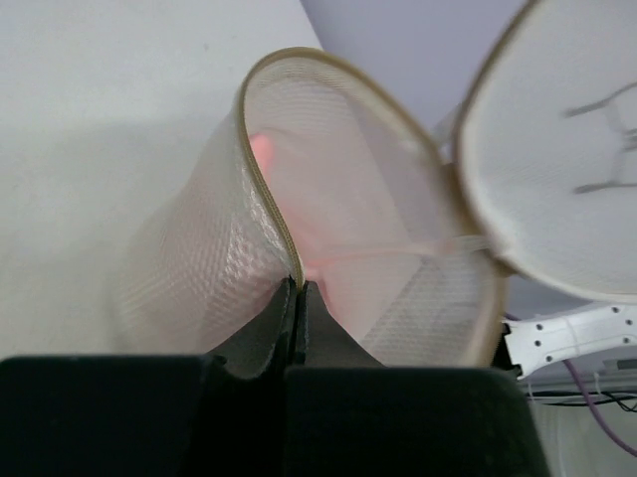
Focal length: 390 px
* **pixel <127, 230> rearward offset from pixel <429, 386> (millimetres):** 272
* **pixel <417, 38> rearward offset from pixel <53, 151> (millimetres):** 359
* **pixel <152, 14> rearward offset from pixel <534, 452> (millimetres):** 363
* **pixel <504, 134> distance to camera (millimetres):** 195
